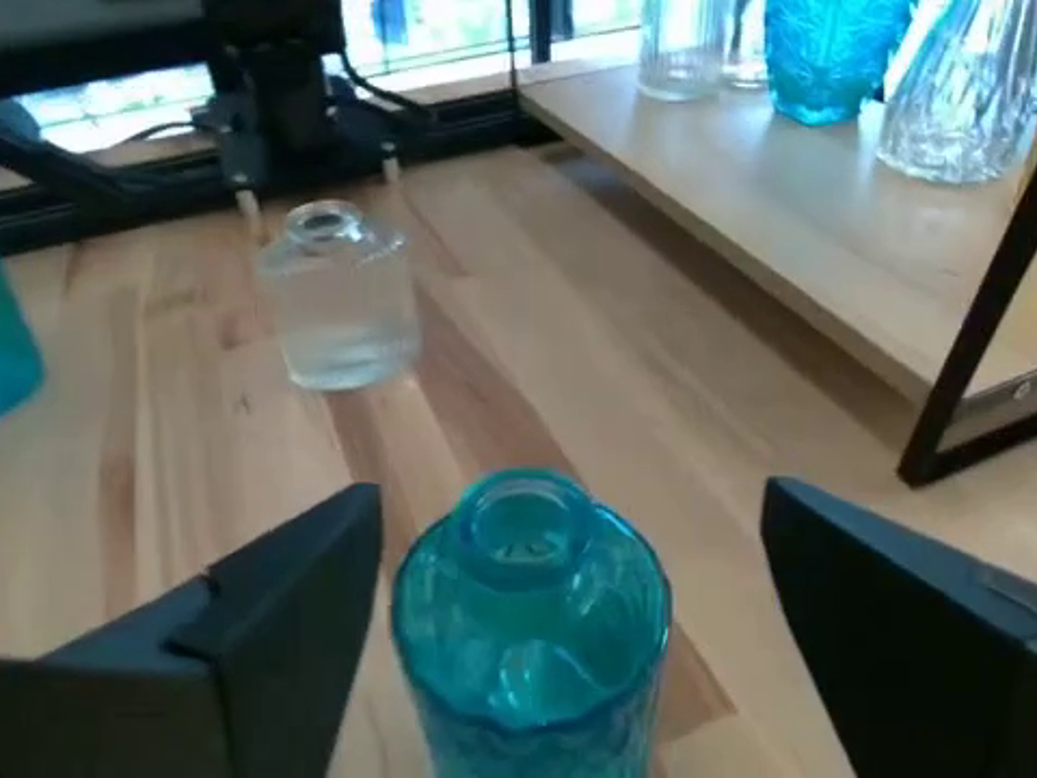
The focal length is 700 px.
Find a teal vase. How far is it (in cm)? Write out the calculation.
Position in the image: (528, 616)
Edges: (392, 622), (672, 622)
Size in the image = 672 - 392 = 280 px
Actual size: about 5.9 cm
Depth = focal length * actual size / size in the image = 700 * 5.9 / 280 = 14.8 cm
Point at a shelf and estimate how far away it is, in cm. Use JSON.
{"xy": [819, 217], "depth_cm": 35.5}
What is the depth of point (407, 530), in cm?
27.6
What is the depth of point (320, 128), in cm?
50.7
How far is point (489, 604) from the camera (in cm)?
13.8
